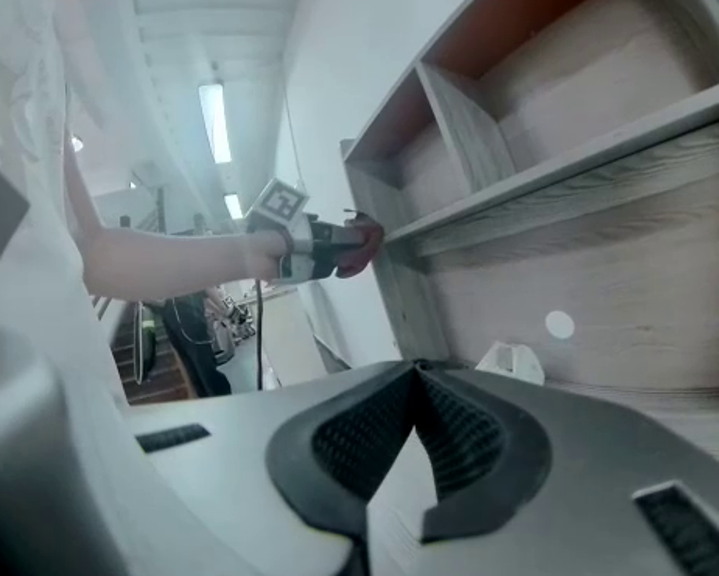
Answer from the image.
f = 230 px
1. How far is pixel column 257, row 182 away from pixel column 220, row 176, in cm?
Approximately 61.4 centimeters.
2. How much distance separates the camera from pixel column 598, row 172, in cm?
Approximately 16.2 centimeters.
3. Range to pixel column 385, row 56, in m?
Approximately 0.443 meters.
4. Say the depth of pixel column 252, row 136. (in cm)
Approximately 236.7 centimeters.
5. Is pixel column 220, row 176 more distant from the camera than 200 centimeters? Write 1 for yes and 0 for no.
1
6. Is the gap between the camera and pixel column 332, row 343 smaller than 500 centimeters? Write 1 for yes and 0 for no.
1
